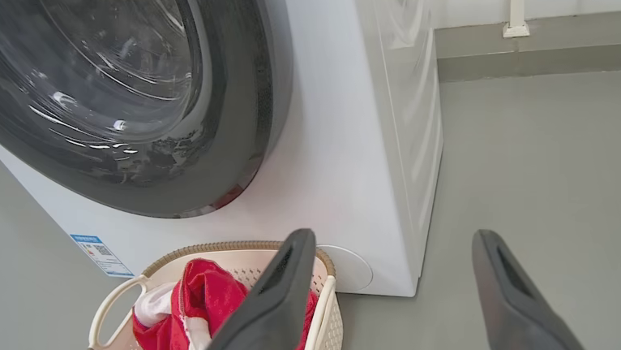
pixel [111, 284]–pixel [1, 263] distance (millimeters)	397
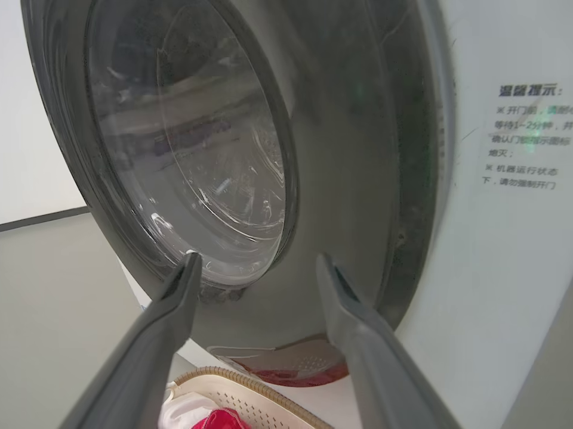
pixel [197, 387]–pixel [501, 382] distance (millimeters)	403
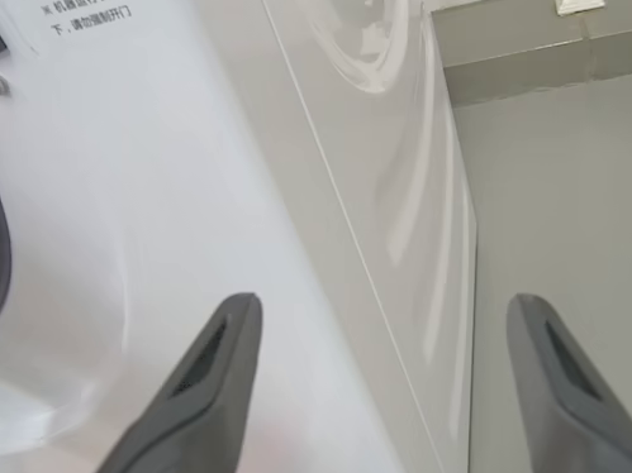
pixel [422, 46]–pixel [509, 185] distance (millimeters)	355
